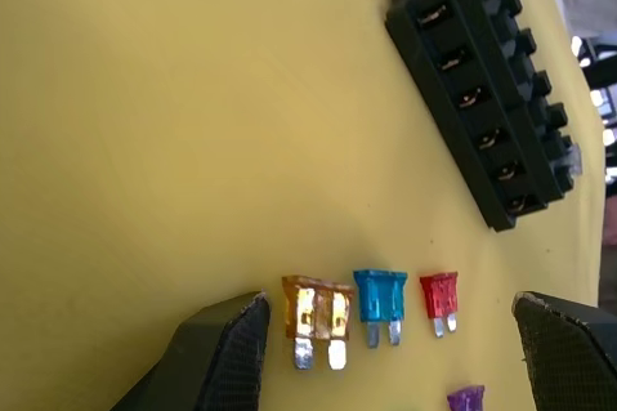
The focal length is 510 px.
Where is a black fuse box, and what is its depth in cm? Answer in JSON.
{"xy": [463, 45], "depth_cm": 16.8}
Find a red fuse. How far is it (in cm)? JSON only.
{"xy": [439, 286], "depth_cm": 15.4}
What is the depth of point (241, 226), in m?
0.098
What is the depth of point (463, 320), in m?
0.171
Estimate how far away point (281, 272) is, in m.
0.105
